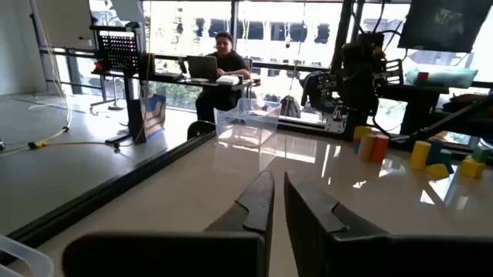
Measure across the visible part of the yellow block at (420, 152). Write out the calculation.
Real span ~ 6.6 cm
Opposite edges: (416, 169), (423, 141)
Span in the image = sqrt((423 - 416)**2 + (169 - 141)**2) = 29 px
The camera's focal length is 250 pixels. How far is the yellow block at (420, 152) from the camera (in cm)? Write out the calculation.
Distance = focal length * real span / span in the image = 250 * 6.6 / 29 = 56.9 cm
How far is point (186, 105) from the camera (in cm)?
347.6
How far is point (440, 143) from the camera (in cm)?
55.9
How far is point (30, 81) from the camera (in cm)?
416.6
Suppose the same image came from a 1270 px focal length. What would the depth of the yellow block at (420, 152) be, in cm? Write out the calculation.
Distance = focal length * real span / span in the image = 1270 * 6.6 / 29 = 289.0 cm
